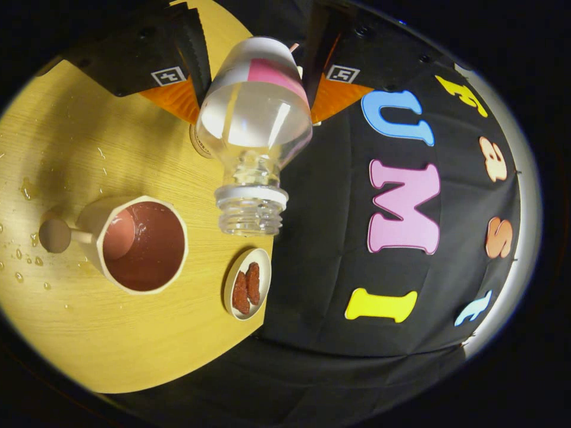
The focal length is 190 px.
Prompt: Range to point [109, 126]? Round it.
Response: 5 inches.

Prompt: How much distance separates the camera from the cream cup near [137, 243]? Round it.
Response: 7 inches.

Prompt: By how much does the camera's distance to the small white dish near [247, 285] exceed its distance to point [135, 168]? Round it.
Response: 11 inches.

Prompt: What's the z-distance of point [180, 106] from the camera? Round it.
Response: 3 inches.

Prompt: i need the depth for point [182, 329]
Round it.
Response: 10 inches.

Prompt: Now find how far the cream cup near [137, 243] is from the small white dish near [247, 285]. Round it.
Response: 14 inches.

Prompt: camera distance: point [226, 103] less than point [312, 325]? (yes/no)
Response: Yes.

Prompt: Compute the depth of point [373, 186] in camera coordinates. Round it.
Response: 25 inches.

